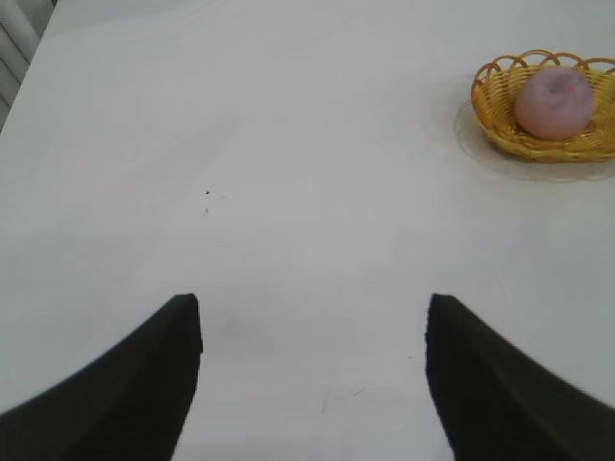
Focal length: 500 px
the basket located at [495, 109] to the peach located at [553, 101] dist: 1.8 inches.
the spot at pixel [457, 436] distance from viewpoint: 4.0 inches.
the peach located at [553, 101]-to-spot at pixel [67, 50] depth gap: 4.6 inches.
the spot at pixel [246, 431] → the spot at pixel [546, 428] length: 9.6 inches.
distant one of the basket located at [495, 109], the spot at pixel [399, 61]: The spot at pixel [399, 61].
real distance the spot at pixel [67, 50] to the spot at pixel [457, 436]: 20.6 inches.
